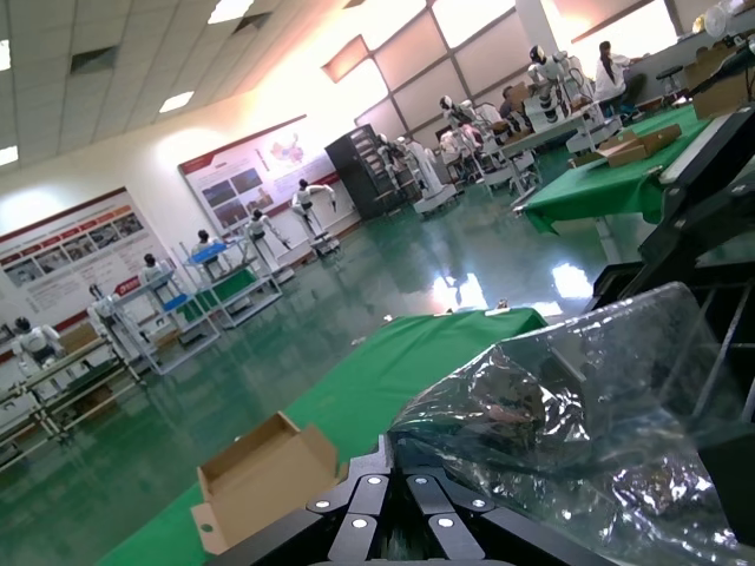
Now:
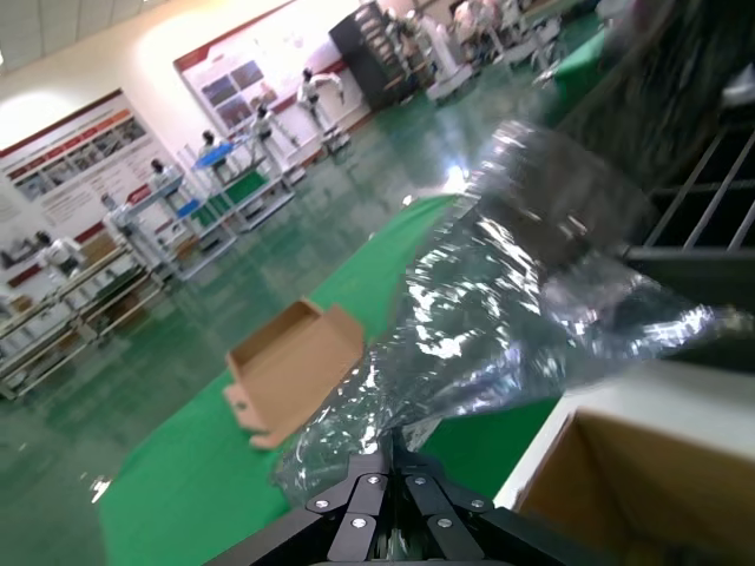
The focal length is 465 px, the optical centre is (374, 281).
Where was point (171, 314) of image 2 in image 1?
[144, 409]
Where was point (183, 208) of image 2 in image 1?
[170, 301]
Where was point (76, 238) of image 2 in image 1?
[56, 326]
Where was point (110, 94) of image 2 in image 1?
[114, 191]
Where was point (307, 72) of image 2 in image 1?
[303, 182]
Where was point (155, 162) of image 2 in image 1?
[148, 256]
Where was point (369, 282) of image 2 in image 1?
[346, 400]
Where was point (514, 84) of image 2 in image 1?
[495, 203]
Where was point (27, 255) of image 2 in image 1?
[3, 340]
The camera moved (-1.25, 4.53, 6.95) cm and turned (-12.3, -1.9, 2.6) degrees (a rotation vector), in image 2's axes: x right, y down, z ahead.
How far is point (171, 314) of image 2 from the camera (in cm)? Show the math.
Match in image 1: (144, 409)
Lens distortion: small
Without the rotation = (144, 409) rotated by (12.3, 1.9, -2.6) degrees = (174, 314)
Disparity in x = 174 - 171 = 3 px, too small to triangulate
Depth by eye ≈ 556.7 cm
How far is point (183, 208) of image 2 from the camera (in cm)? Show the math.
Match in image 1: (170, 301)
Lens distortion: small
Without the rotation = (170, 301) rotated by (12.3, 1.9, -2.6) degrees = (185, 210)
Disparity in x = 185 - 183 = 2 px, too small to triangulate
Depth by eye ≈ 655.4 cm
